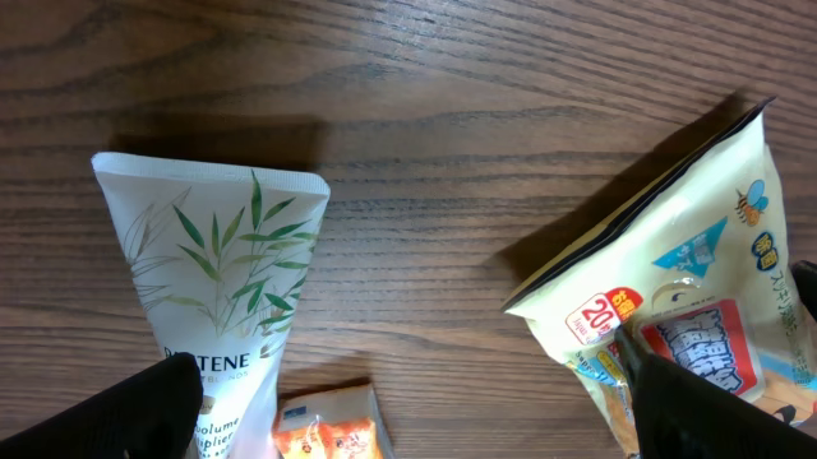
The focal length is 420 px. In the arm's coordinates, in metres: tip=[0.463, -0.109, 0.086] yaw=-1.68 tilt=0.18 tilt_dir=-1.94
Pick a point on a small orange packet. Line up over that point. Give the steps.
Small orange packet: pixel (327, 427)
Going straight down, the gripper lands at: (370, 207)
Error right in the image ≈ -0.027 m
Error up in the image ≈ -0.108 m
Image right, in the arm's axes = (cos(yaw), sin(yaw)) = (cos(-1.68), sin(-1.68)) = (-0.109, -0.994)
Image up, in the arm's axes = (-sin(yaw), cos(yaw)) = (0.994, -0.109)
Move = error right × image right + error up × image up = -0.027 × (-0.109, -0.994) + (-0.108) × (0.994, -0.109) = (-0.104, 0.039) m
Target = tip + move = (0.463, -0.109) + (-0.104, 0.039) = (0.359, -0.070) m
Length of the move = √((-0.104)² + 0.039²) = 0.111 m
Lined up already (within 0.02 m)? 0.111 ≥ 0.02, so no
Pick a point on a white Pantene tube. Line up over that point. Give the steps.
White Pantene tube: pixel (217, 222)
Going straight down, the gripper lands at: (370, 207)
Error right in the image ≈ -0.054 m
Error up in the image ≈ 0.009 m, after correcting for the viewing angle (in raw pixels, the point is below the landing spot)
Image right, in the arm's axes = (cos(yaw), sin(yaw)) = (cos(-1.68), sin(-1.68)) = (-0.109, -0.994)
Image up, in the arm's axes = (-sin(yaw), cos(yaw)) = (0.994, -0.109)
Move = error right × image right + error up × image up = -0.054 × (-0.109, -0.994) + 0.009 × (0.994, -0.109) = (0.015, 0.053) m
Target = tip + move = (0.463, -0.109) + (0.015, 0.053) = (0.478, -0.056) m
Length of the move = √(0.015² + 0.053²) = 0.055 m
Lined up already (within 0.02 m)? 0.055 ≥ 0.02, so no
